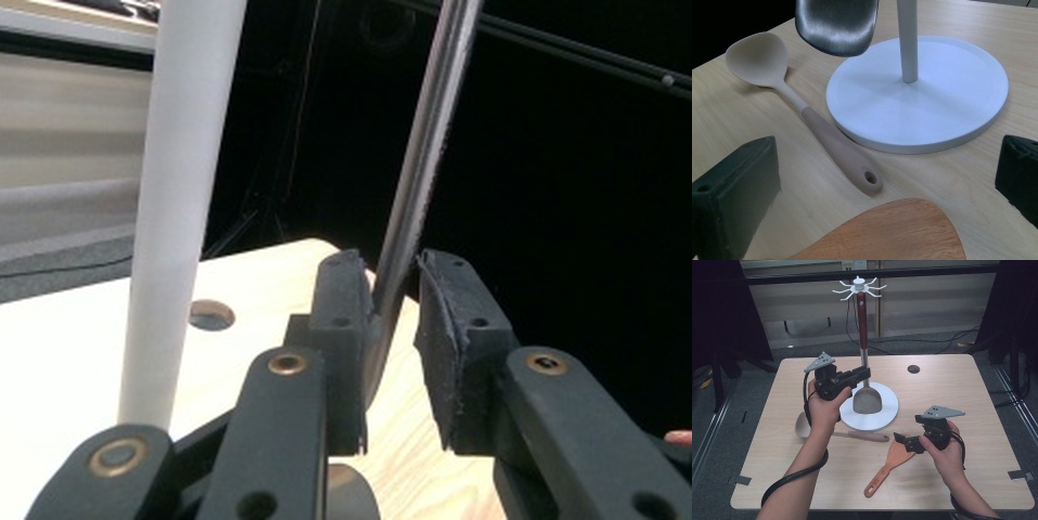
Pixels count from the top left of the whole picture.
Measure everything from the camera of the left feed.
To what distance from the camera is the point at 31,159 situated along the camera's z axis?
1.321 m

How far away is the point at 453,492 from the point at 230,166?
1.217m

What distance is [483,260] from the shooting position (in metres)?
1.244

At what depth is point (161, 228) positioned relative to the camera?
5.04 inches

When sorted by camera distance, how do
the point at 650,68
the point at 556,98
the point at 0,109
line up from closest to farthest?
the point at 650,68 < the point at 556,98 < the point at 0,109

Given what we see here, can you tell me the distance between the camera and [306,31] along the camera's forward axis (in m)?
1.272

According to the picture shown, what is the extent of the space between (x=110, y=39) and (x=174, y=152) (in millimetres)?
1371

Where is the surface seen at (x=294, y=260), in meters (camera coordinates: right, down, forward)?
(-0.065, 0.001, 0.602)

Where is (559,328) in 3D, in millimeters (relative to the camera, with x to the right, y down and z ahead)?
(526, 168, 1154)

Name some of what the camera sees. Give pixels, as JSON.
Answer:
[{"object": "shank", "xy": [418, 183]}]

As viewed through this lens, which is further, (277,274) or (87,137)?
(87,137)

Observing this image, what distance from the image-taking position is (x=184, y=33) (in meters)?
0.107

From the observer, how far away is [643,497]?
4.9 cm

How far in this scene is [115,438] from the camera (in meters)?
0.058

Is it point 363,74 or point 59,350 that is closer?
point 59,350

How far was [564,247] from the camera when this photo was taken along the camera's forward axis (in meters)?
1.111

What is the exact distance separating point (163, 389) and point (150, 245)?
54 mm

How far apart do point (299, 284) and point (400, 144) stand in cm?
87.4
